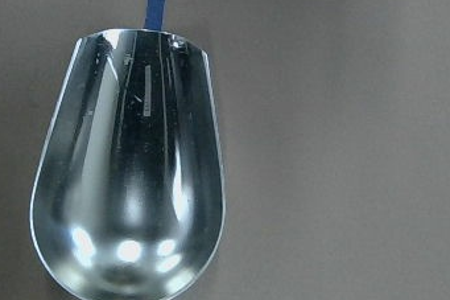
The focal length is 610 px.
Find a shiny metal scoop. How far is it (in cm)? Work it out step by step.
Position in the image: (128, 188)
Endpoints: (32, 233), (219, 233)
Span in pixels = 219 − 32 = 187 px
Real span ≈ 9.6 cm
Distance = focal length × real span ÷ span in pixels = 610 × 9.6 ÷ 187 = 31.3 cm
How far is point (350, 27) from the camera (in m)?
0.350
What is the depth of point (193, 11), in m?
0.348
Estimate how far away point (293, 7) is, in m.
0.349
